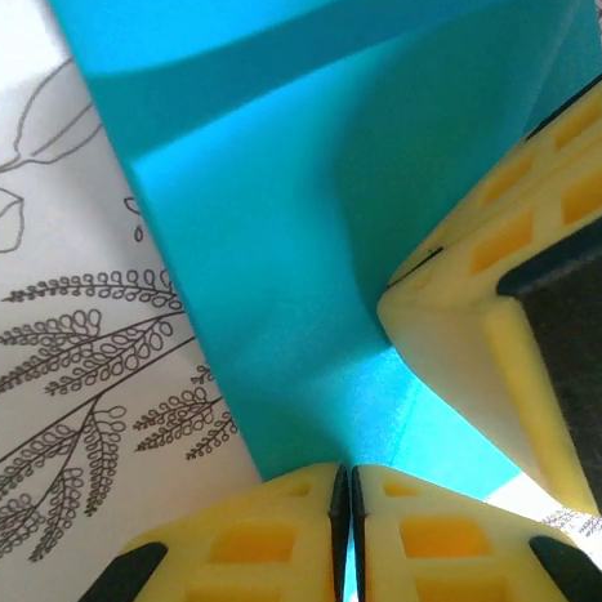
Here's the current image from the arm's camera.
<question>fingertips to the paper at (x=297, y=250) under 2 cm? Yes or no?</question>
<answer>no</answer>
